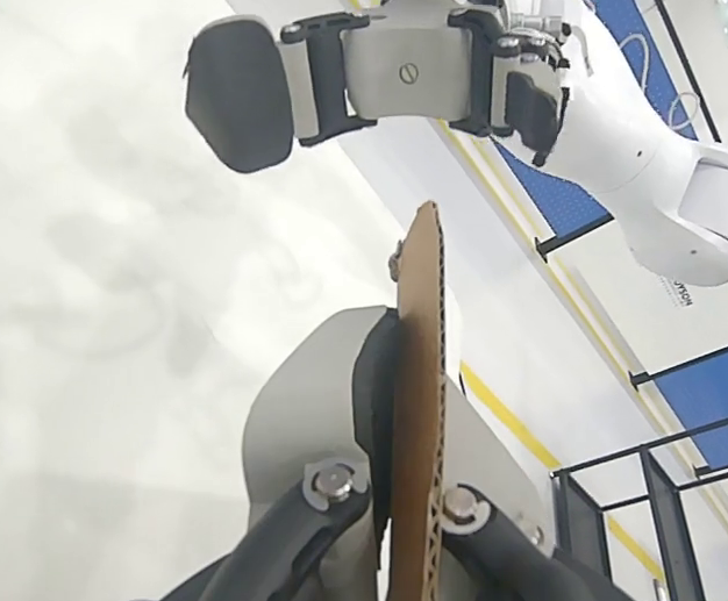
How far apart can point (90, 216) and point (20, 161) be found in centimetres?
4.4

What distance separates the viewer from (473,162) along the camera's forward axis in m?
3.135

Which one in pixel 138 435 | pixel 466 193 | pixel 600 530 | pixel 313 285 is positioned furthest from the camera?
pixel 466 193

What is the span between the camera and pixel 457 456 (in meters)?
0.102

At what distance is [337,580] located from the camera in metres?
0.083

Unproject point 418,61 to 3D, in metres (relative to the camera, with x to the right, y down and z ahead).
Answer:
(0.023, -0.102, 0.247)

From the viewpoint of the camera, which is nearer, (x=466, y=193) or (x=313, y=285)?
(x=313, y=285)

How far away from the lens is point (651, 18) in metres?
2.578

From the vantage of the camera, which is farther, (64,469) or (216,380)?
(216,380)

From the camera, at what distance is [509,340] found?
100.28 inches

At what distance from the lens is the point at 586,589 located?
7.1 centimetres

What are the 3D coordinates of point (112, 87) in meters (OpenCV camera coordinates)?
(-0.173, -0.146, 0.406)

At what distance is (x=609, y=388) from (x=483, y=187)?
1482 mm

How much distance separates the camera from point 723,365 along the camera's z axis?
134.14 inches

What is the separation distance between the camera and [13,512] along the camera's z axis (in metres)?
0.240

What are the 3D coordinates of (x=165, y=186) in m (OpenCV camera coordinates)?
(-0.138, -0.079, 0.405)

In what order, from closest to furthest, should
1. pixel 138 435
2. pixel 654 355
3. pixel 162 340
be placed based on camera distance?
pixel 138 435, pixel 162 340, pixel 654 355

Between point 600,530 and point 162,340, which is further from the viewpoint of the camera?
point 600,530

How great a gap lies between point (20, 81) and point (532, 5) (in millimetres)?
302

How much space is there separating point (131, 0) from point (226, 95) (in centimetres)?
30.2

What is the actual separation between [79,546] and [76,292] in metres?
0.135

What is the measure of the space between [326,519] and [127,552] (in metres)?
0.234

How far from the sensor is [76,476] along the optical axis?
10.54 inches
